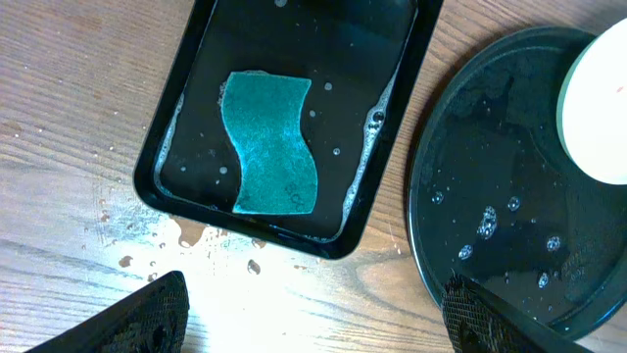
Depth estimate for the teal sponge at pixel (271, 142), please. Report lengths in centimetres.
Depth: 27.9 cm.
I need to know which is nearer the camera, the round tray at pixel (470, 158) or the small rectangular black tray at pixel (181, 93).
I'd say the small rectangular black tray.
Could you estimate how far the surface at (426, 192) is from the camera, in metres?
0.325 m or so.
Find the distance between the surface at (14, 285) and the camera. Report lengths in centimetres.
Around 24.9 cm.
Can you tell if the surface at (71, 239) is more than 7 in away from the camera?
yes
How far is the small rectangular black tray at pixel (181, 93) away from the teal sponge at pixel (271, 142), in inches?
3.3 in
